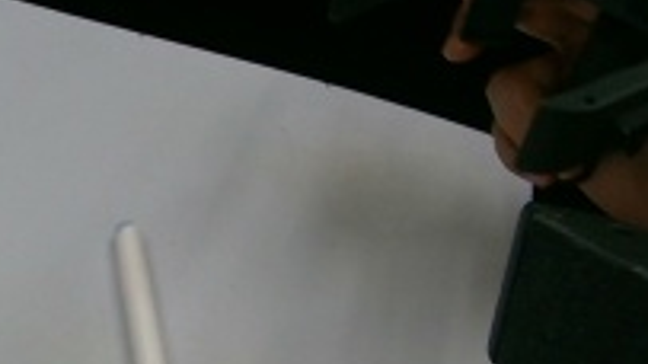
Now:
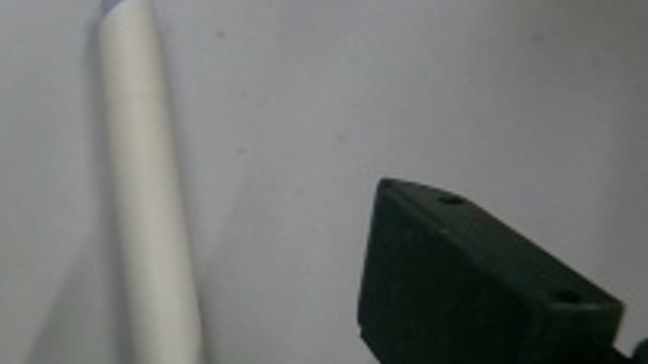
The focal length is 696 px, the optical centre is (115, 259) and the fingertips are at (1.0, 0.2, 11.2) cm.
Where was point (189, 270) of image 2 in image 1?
[162, 345]
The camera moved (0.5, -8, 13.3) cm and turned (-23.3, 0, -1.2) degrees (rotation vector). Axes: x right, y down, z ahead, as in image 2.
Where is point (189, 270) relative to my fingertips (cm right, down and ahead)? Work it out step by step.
In image 1: (162, 345)
Lens distortion: small
Without the rotation = (162, 345) rotated by (23.3, 0, 1.2) degrees = (165, 57)
Shift in y = 57 - 270 = -213 px
Pixels from centre = 57 - 259 = -202 px
Depth = (focal length * move down - pixels from centre * move ahead) / shift = (696 * (-8) - (-202) * 13.3) / (-213) = (-5568 - (-2686.6)) / (-213) = -2881.4 / (-213) = 13.5 cm
Right of the camera = (x - centre x) * depth / focal length = (189 - 115) * 13.5 / 696 = 1.4 cm
Down from the camera = (y - centre y) * depth / focal length = (270 - 259) * 13.5 / 696 = 0.2 cm
Offset = (right, down, depth) - fingertips = (1.4, 0.2, 13.5) - (1.0, 0.2, 11.2) = (0.4, 0.0, 2.3) cm
Between the fingers? no
